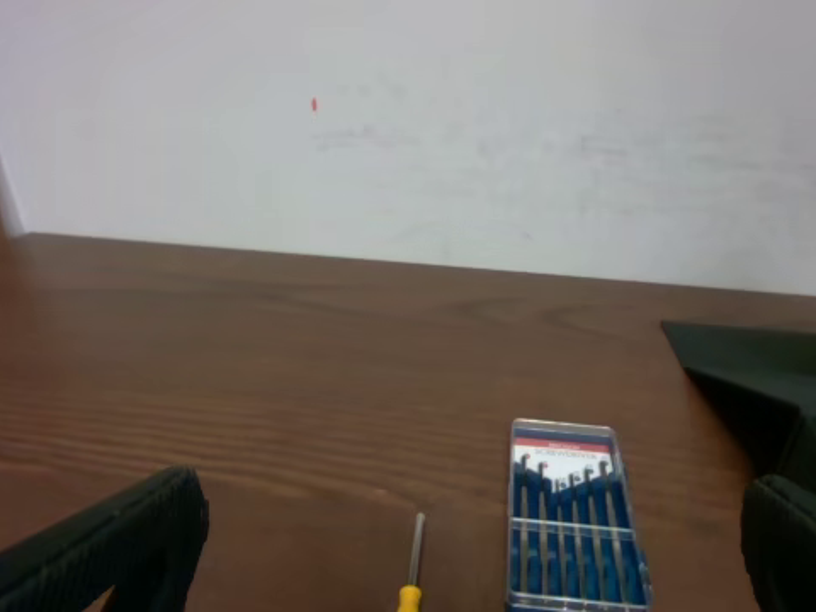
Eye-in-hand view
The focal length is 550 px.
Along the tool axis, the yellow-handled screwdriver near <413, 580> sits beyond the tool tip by 0.12 metres.
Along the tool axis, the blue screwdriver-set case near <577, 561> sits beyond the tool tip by 0.12 metres.
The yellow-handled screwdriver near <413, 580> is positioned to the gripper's left.
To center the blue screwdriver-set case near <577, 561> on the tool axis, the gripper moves 0.05 metres to the right and 0.17 metres down.
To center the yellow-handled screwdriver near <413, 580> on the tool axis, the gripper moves 0.03 metres to the left and 0.18 metres down.
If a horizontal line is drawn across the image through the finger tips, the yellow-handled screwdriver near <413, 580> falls below it.
